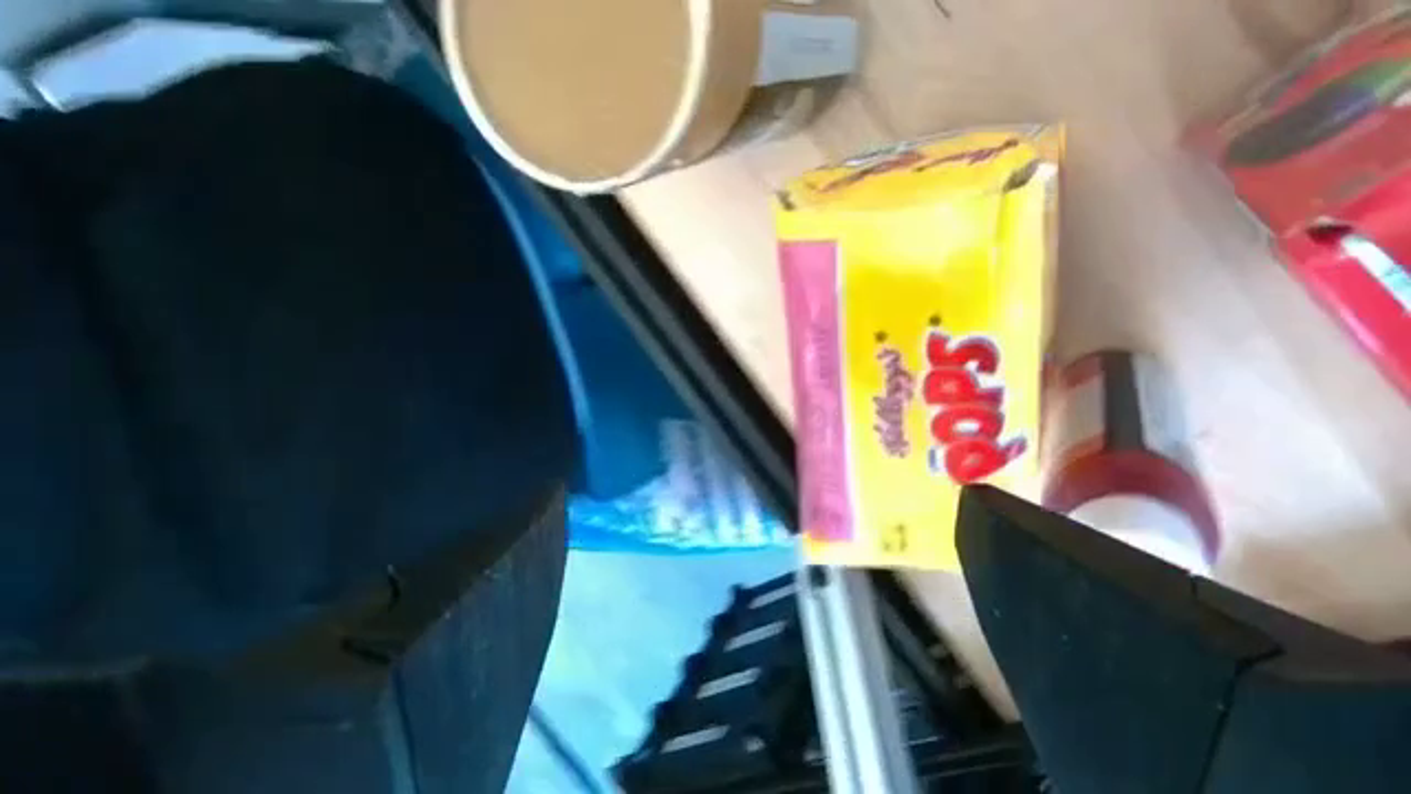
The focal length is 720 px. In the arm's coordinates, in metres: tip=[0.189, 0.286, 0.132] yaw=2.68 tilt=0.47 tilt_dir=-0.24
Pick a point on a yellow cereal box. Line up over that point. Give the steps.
Yellow cereal box: at (927, 365)
Going straight down, the gripper lands at: (868, 377)
Error right in the picture ≈ 0.011 m
Error up in the picture ≈ 0.004 m
Picture right, in the arm's axes = (cos(yaw), sin(yaw)) = (cos(2.68), sin(2.68)) = (-0.895, 0.445)
Picture up, in the arm's axes = (-sin(yaw), cos(yaw)) = (-0.445, -0.895)
Move = error right · picture right + error up · picture up = 0.011 · (-0.895, 0.445) + 0.004 · (-0.445, -0.895) = (-0.012, 0.001) m
Goal = tip + move = (0.189, 0.286) + (-0.012, 0.001) = (0.177, 0.287) m
Length of the move = √((-0.012)² + 0.001²) = 0.012 m
Already lined up (within 0.02 m)? 0.012 < 0.02, so yes
